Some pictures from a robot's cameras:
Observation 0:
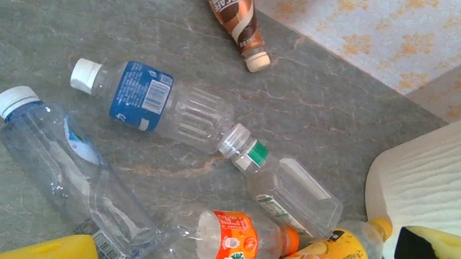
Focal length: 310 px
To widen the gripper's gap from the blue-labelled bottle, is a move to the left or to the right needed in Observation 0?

right

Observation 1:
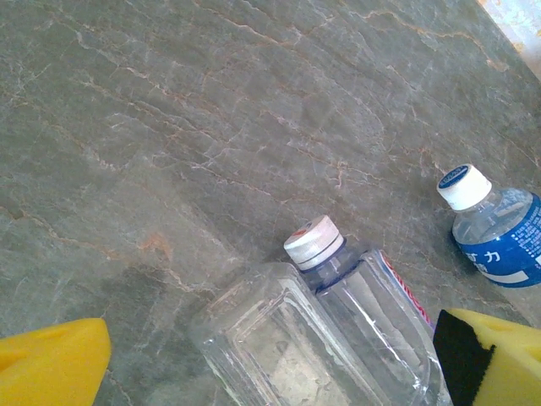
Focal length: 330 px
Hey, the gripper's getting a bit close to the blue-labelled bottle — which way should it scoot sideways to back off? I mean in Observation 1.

left

